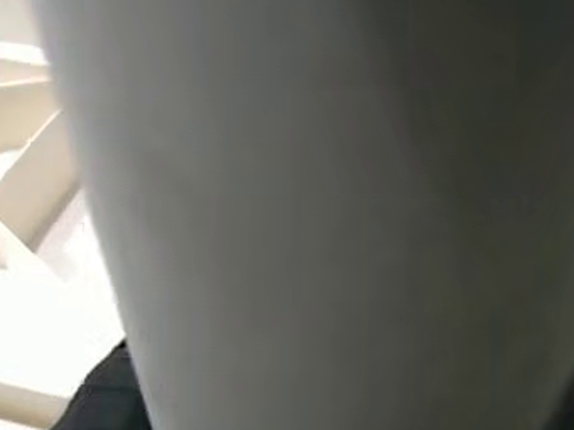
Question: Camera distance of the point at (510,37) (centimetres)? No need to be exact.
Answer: 4

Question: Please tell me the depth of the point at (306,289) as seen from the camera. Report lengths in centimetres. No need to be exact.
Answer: 5

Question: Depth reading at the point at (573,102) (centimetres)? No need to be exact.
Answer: 4

